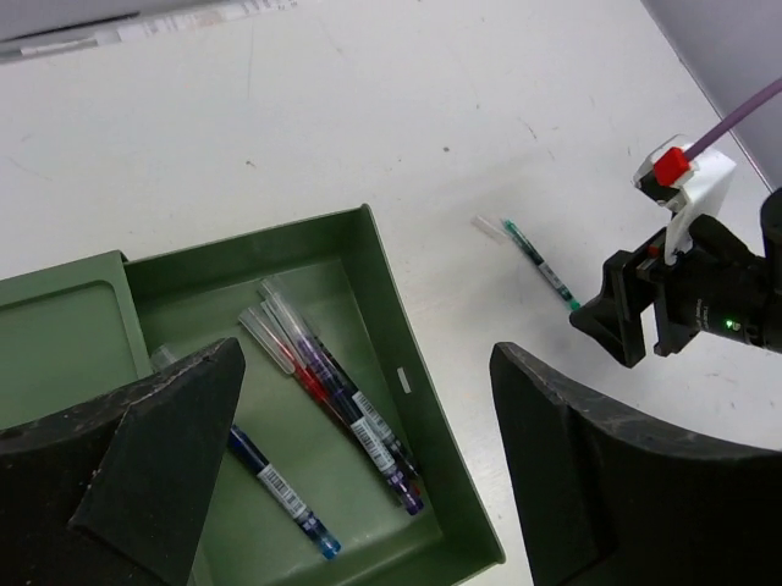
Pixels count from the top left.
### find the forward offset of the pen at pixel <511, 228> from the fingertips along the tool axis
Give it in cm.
29.3

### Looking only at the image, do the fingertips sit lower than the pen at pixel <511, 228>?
yes

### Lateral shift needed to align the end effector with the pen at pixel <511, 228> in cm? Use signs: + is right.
13.9

